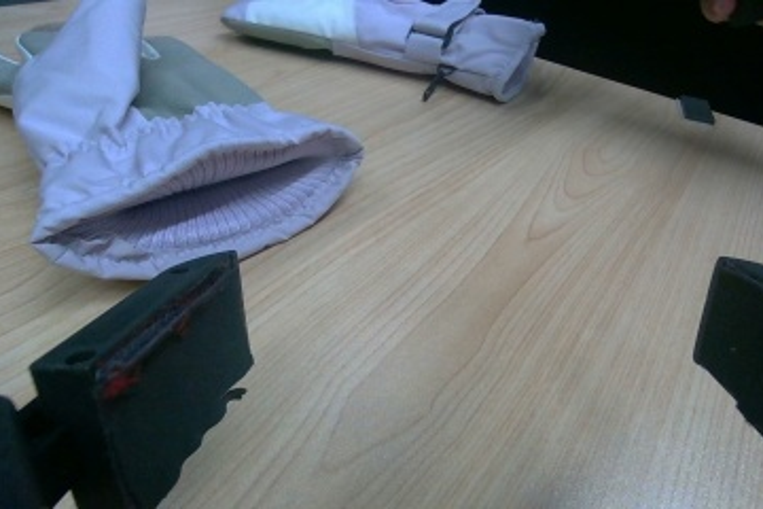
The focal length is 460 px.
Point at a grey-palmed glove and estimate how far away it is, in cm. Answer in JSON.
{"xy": [448, 41], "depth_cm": 31.4}
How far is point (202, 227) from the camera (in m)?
0.171
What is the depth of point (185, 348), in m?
0.069
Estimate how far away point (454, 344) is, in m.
0.158
